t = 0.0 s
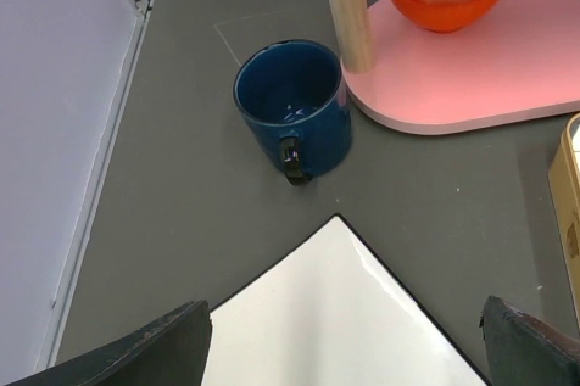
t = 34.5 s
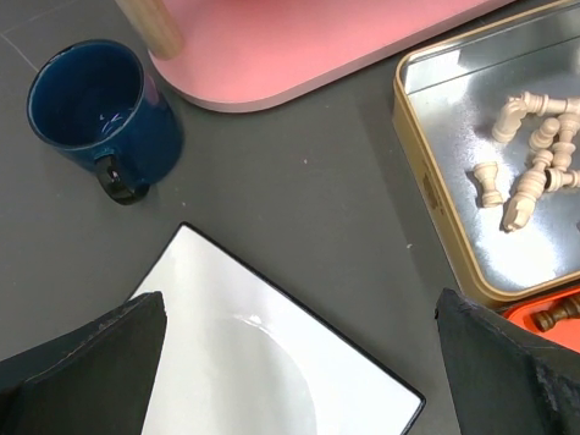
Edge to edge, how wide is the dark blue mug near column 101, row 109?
0.078 m.
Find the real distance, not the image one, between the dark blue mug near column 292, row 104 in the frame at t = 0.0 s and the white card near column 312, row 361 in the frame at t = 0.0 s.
0.236 m.
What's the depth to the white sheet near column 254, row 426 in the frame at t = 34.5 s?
0.319 m.
